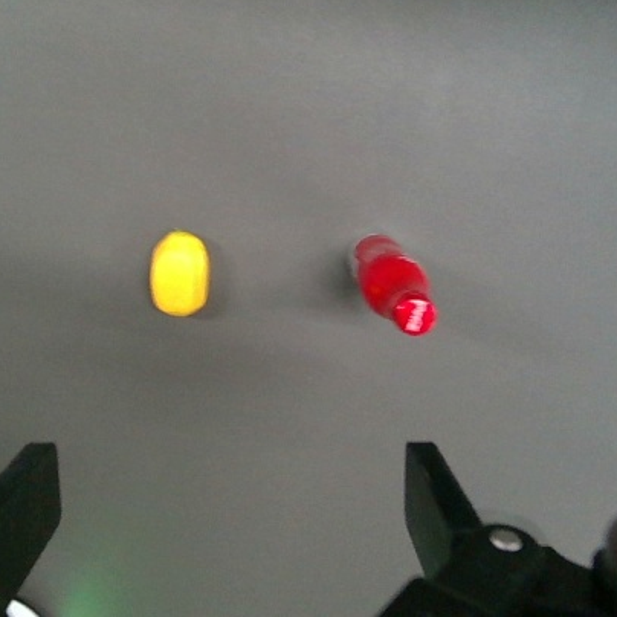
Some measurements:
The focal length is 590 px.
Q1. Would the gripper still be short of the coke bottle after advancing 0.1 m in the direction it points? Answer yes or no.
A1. yes

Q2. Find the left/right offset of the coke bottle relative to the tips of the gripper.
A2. right by 0.103 m

